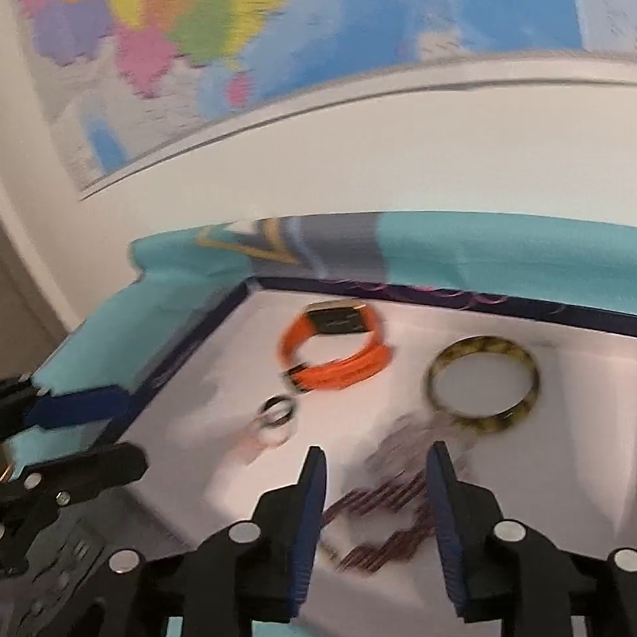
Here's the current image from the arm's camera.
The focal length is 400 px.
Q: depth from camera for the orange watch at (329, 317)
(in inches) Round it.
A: I'd say 10 in.
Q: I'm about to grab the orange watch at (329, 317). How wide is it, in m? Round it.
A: About 0.07 m across.
